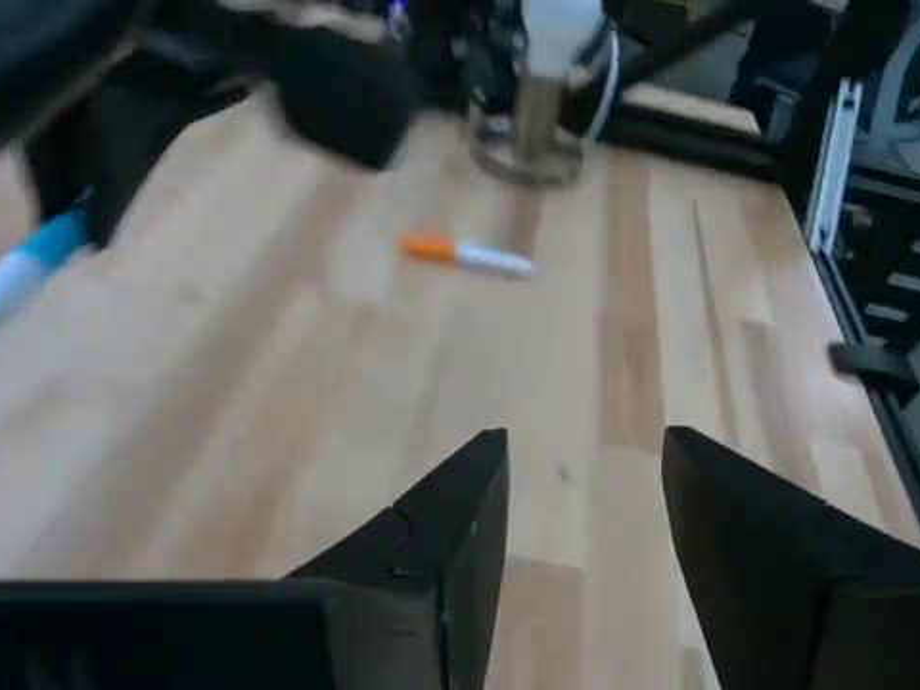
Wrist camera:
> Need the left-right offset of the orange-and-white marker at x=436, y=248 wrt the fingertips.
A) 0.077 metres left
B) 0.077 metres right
A
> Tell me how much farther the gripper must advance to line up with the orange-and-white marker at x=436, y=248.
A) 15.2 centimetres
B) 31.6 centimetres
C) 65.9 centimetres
B
